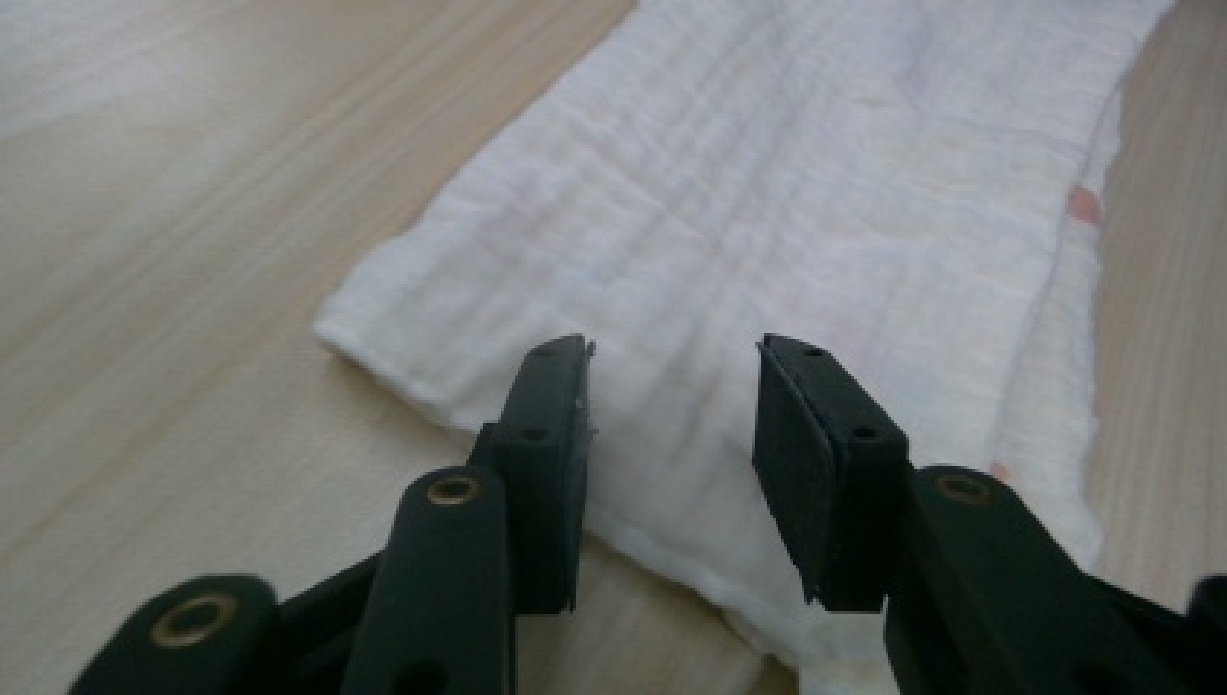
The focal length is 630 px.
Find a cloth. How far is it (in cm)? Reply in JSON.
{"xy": [800, 169], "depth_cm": 16.4}
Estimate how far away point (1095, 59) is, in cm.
20.9
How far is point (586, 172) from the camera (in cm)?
15.1
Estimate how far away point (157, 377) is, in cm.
11.2
